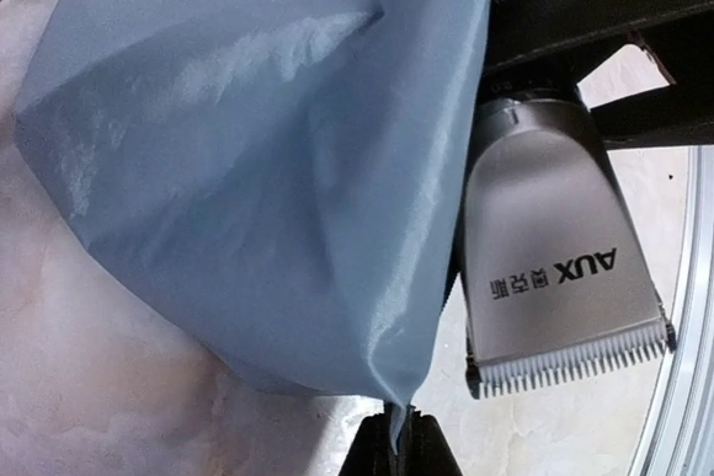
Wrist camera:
If the picture were reflected across its vertical centre line, is the clipper then to the right or left of the grey pouch? left
If this photo were rotated a quarter turn anticlockwise, which part would the grey pouch end up in, bottom or top? bottom
